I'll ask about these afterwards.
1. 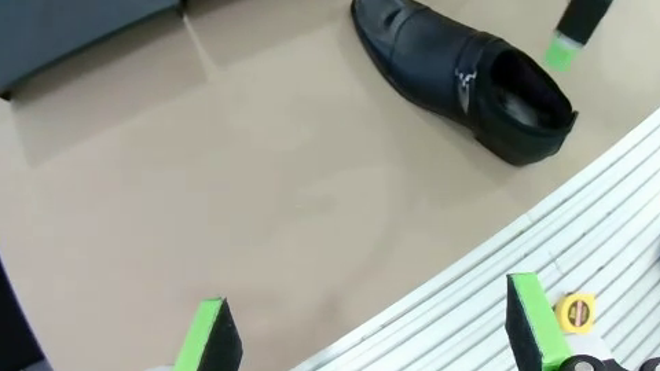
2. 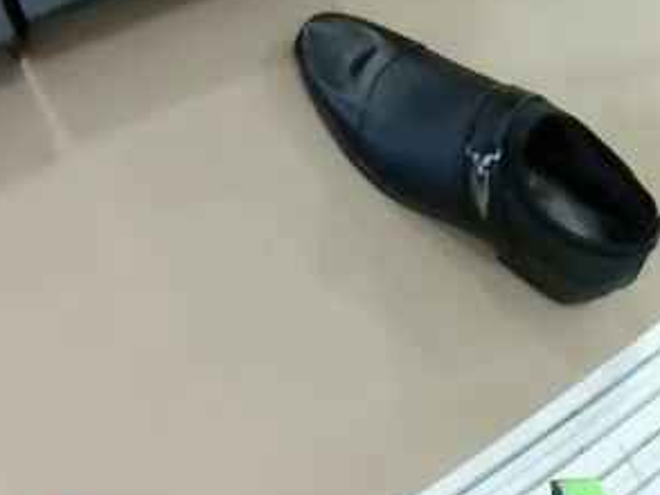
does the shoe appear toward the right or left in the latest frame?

Right.

